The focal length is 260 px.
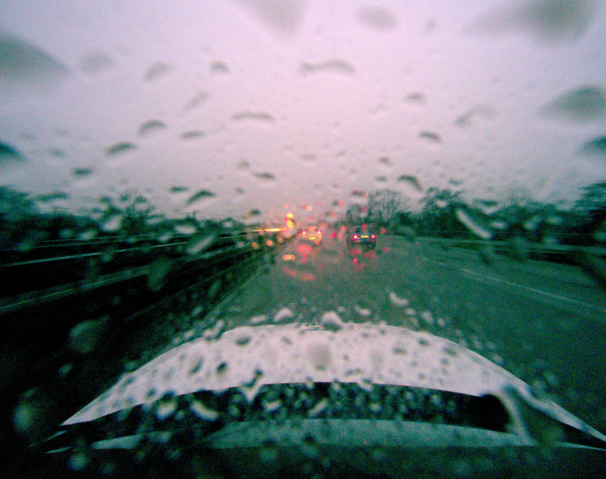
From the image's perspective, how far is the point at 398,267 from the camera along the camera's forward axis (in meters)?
9.08

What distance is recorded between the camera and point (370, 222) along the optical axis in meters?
16.5

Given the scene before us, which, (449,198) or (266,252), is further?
(449,198)

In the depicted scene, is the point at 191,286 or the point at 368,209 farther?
the point at 368,209

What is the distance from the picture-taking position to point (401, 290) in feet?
19.3

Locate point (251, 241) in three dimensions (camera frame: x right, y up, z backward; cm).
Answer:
(-277, -7, -1412)

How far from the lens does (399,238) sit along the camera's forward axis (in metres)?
16.0

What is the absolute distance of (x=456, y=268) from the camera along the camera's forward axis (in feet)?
28.6

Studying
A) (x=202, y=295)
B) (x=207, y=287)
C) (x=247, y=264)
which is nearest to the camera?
(x=202, y=295)

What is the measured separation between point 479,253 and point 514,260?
3038mm

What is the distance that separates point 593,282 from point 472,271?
2648mm

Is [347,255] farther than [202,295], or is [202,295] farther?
[347,255]

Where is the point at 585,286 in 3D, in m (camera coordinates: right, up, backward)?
(6.79, -1.11, -6.06)

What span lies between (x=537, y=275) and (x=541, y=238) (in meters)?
18.9

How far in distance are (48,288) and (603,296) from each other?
10.3 meters

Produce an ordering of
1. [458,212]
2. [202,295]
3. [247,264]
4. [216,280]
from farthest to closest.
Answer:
[458,212] → [247,264] → [216,280] → [202,295]

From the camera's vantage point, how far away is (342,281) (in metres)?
7.10

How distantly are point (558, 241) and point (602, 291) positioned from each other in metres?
22.8

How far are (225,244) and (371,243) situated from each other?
31.9 ft

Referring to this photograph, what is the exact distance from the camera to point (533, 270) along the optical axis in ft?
26.5

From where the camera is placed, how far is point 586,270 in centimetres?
790

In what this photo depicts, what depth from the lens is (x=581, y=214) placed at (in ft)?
107

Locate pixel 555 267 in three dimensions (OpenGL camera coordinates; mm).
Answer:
(8637, -934, -8648)
